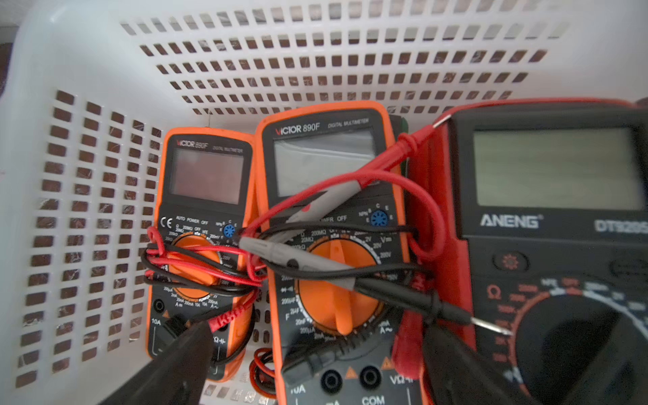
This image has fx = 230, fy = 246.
> Left or right: which way does the red-and-black multimeter located at (532, 172) travel to reach the orange multimeter located at (206, 206) in this shot?
Left
> Would the gripper have to move left to line up with the white perforated plastic basket located at (122, 69)? True or false?
True
> With respect to the image's vertical axis, is the white perforated plastic basket located at (122, 69) displaced down or up from the orange multimeter located at (206, 206)?
Up
> in the picture, is the white perforated plastic basket located at (122, 69) down or up relative to the red-and-black multimeter located at (532, 172)?
Up
> What is the depth of the red-and-black multimeter located at (532, 172) relative to the white perforated plastic basket located at (122, 69), as seen from the camera: closer or farther?
Closer
> Would the gripper's fingertips pass the orange multimeter located at (206, 206) on a forward move of 20 centimeters? True or false?
True
